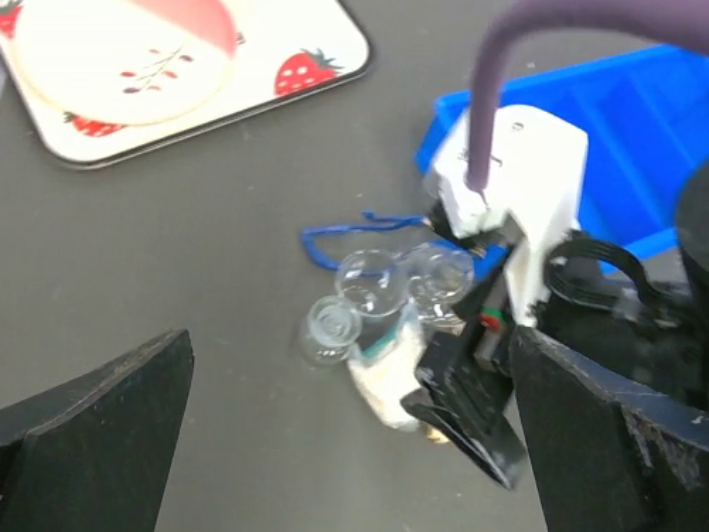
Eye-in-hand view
From the camera, how far is pixel x=212, y=132? No need to be exact. Don't use digits.
fifty-four centimetres
Looking at this photo, would you say pixel x=29, y=106 is nearer to the camera than pixel x=620, y=41?
yep
In the actual world, pixel x=29, y=106 is how far from pixel x=38, y=303? No need to be exact. Don't use digits.
nineteen centimetres
Is pixel x=38, y=303 farther from the camera than pixel x=61, y=79?
nope
